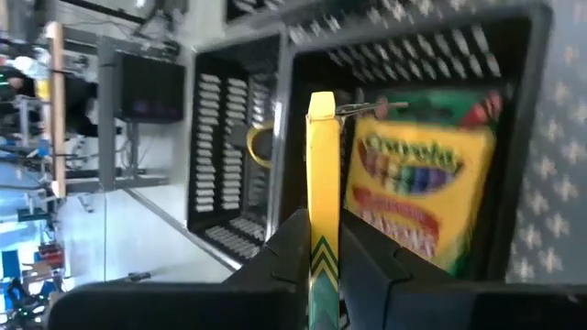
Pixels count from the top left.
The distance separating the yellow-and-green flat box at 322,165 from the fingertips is 1 inch.
